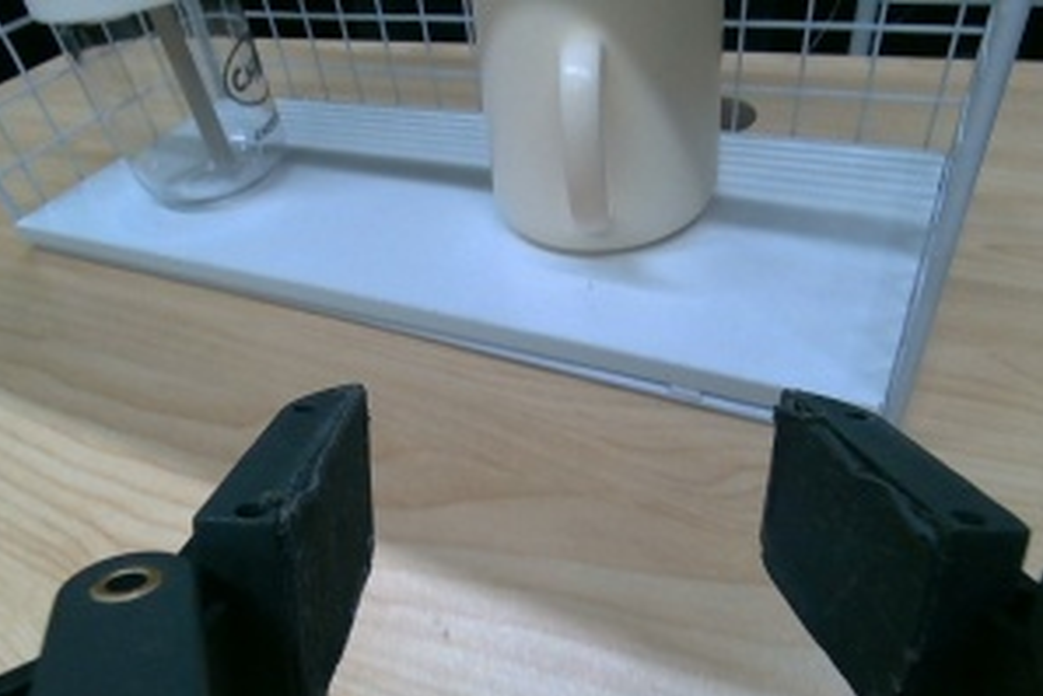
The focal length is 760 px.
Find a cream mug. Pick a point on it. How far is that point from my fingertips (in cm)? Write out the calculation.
Where the fingertips would meet: pixel (566, 463), depth ≈ 11.2 cm
Cream mug: pixel (603, 113), depth ≈ 23.1 cm
Ahead = object depth - fingertip depth = 23.1 - 11.2 = 11.9 cm
Right of the fingertips ≈ 2.1 cm
Down from the fingertips ≈ -10.0 cm
Distance = sqrt(ahead^2 + right^2 + down^2) = sqrt(11.9^2 + 2.1^2 + (-10.0)^2) = 15.7 cm
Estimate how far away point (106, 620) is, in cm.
6.2
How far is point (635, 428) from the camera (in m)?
0.234
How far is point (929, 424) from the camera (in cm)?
21.8
